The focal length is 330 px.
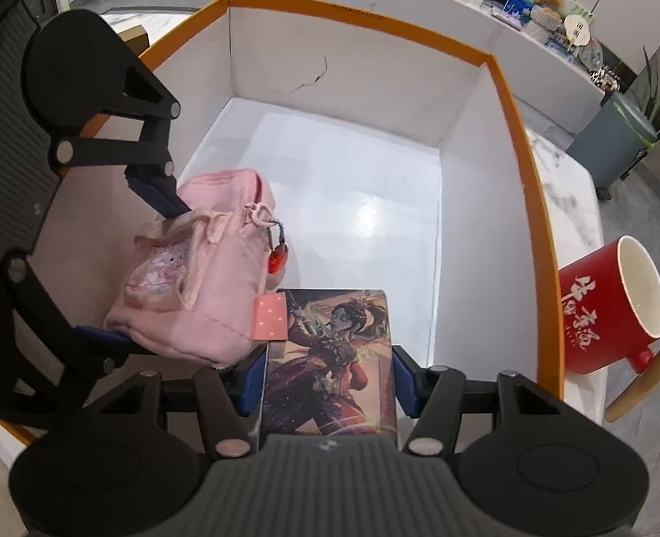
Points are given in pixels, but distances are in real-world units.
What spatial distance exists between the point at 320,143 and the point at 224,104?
0.326 ft

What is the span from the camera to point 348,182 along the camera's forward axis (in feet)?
0.828

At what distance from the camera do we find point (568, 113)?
1070mm

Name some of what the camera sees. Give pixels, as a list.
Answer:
- illustrated card box (331, 365)
- orange-rimmed box (506, 93)

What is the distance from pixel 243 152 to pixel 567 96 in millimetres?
1505

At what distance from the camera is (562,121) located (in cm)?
111.8

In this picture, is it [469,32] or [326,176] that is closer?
[326,176]

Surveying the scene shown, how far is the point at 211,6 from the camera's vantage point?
0.175 meters

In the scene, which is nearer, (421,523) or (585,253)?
(421,523)

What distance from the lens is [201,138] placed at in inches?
9.69

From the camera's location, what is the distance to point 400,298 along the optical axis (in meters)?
0.217

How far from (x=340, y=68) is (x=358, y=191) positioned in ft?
0.349

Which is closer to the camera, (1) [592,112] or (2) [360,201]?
(2) [360,201]

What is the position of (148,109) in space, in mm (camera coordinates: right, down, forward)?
(-77, -68, 112)

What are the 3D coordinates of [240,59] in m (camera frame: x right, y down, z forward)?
(-0.077, -0.180, 0.234)

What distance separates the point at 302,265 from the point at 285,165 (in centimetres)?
8.8

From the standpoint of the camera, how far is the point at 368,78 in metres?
0.239

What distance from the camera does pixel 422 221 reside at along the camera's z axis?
245 mm
